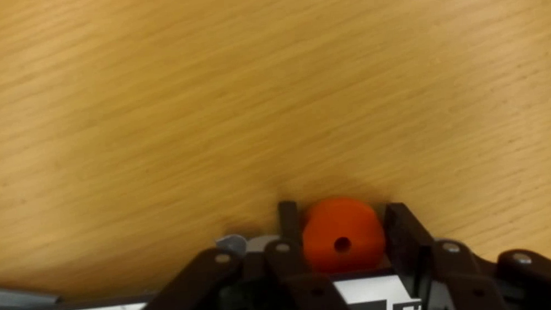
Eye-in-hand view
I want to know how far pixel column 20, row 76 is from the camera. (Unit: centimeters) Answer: 15.0cm
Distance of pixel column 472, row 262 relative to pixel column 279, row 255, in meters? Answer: 0.056m
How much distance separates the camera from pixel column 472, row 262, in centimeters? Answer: 11.8cm
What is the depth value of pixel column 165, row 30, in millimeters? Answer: 151mm
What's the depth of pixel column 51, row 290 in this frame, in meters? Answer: 0.167m
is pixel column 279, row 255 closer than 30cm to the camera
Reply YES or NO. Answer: YES
